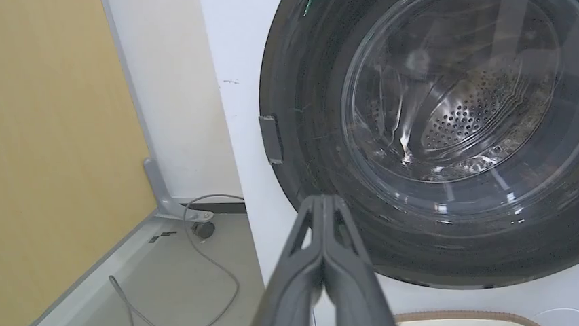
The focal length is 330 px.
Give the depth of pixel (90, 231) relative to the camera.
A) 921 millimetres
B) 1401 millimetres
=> A
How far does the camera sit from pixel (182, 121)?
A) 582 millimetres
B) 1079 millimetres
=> B
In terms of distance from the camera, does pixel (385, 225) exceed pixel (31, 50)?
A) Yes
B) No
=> B
